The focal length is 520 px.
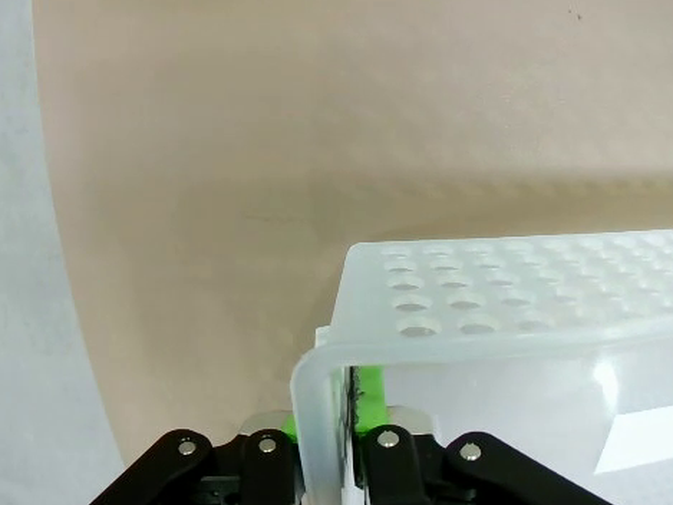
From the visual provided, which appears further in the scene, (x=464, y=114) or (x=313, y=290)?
(x=313, y=290)

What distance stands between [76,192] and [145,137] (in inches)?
1.28

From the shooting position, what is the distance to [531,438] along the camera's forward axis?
0.602ft

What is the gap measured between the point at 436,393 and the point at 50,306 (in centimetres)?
129.4

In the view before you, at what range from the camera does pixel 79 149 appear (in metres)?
0.15

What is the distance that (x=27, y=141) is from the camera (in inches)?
41.12

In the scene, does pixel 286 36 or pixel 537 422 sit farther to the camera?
pixel 537 422

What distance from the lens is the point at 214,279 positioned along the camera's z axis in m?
0.17

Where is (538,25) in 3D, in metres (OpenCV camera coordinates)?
(0.059, -0.066, 0.133)

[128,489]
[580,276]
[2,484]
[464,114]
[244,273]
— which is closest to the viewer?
[128,489]

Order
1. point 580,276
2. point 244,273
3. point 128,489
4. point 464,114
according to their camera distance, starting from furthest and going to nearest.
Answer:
1. point 244,273
2. point 464,114
3. point 580,276
4. point 128,489

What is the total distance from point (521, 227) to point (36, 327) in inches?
54.94

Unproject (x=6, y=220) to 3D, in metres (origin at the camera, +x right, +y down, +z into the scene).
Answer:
(-0.827, -0.072, 1.120)

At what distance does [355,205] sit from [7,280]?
4.425 ft

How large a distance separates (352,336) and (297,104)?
0.248 ft

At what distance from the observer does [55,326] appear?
1228mm

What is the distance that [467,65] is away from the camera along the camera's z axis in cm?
14.0

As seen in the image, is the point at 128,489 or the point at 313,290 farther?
the point at 313,290

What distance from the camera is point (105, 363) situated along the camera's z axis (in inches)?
7.12

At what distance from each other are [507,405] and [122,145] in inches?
6.21

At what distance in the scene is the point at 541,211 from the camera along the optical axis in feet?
0.51

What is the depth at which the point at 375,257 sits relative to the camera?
0.477 feet

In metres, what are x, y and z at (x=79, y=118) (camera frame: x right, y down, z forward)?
(-0.081, -0.042, 0.147)
